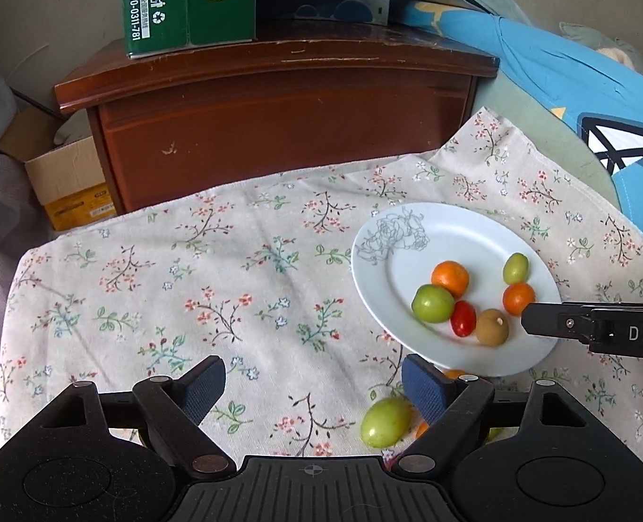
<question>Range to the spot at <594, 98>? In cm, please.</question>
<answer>About 25.6 cm.</answer>
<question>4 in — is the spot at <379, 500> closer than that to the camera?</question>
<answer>Yes.</answer>
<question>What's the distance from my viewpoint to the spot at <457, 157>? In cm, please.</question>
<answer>About 43.2 cm.</answer>
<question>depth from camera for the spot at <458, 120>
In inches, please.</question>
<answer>About 16.7 in.</answer>
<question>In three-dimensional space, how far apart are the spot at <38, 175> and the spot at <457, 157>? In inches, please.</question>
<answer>About 22.3 in.</answer>
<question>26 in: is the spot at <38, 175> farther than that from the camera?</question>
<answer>No.</answer>
